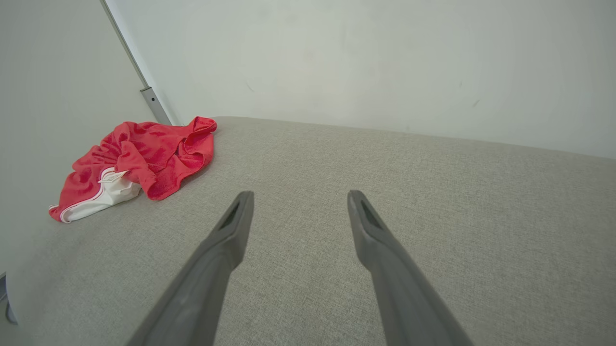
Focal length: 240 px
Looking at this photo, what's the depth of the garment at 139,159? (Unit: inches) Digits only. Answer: 13.5
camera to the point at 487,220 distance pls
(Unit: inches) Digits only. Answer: 8.3
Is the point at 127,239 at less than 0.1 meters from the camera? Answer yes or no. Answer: no
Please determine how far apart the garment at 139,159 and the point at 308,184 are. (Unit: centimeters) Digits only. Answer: 25.7
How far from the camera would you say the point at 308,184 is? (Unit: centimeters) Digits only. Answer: 28.4
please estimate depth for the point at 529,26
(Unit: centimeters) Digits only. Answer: 33.2
